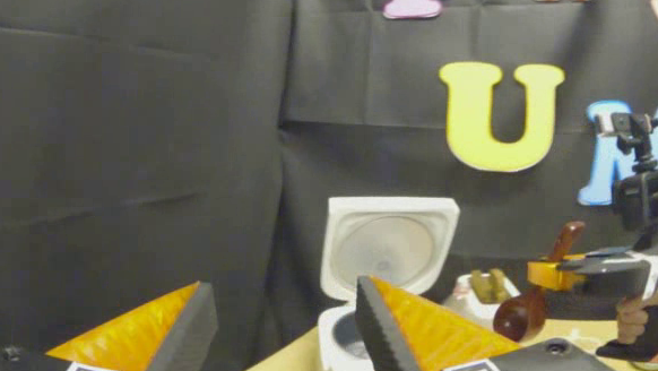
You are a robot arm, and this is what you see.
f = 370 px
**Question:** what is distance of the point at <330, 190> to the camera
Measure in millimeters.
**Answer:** 1211mm

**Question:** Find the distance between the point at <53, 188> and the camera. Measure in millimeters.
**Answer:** 581mm

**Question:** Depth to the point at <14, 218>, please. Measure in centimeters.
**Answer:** 50.5cm

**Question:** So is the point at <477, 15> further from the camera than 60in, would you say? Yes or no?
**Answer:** No

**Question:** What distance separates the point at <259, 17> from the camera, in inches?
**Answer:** 42.2in

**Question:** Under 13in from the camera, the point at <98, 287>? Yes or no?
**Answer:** No

